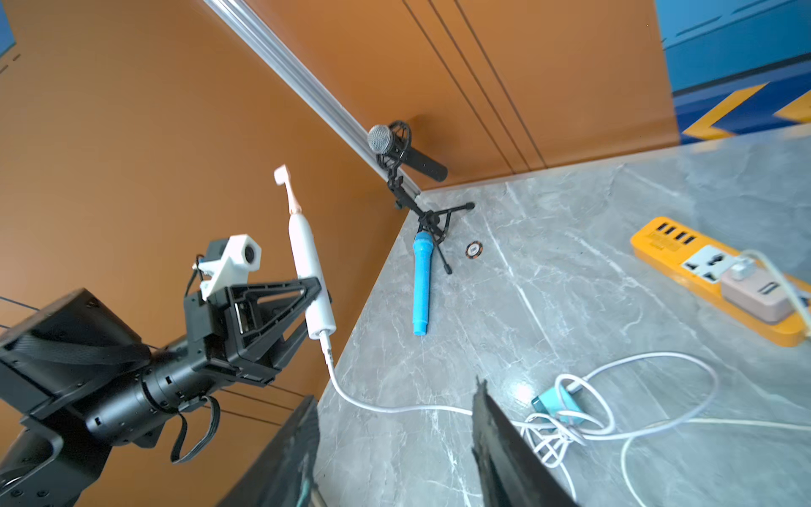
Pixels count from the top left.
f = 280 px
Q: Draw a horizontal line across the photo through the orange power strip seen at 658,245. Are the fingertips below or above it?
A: In the photo, the fingertips are below the orange power strip seen at 658,245.
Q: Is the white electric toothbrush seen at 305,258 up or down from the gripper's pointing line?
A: The gripper should go down.
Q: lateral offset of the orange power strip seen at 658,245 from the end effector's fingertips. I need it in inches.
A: Should be 12.8in right.
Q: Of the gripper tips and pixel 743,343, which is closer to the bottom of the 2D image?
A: The gripper tips are closer to the bottom edge than pixel 743,343.
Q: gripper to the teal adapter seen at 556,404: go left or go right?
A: Right, judging by the image.
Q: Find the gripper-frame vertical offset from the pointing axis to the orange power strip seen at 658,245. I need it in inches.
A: The gripper should go 2.7in down.
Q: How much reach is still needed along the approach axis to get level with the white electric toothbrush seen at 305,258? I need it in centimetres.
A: Still 19.1cm.
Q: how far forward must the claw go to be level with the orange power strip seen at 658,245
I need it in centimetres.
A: Estimated 25.9cm.
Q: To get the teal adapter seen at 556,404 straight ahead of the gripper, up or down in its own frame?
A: Shift down.
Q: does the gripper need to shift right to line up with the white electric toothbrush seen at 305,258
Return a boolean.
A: False
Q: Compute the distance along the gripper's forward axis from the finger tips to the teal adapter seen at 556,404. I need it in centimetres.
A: 17.1cm more.
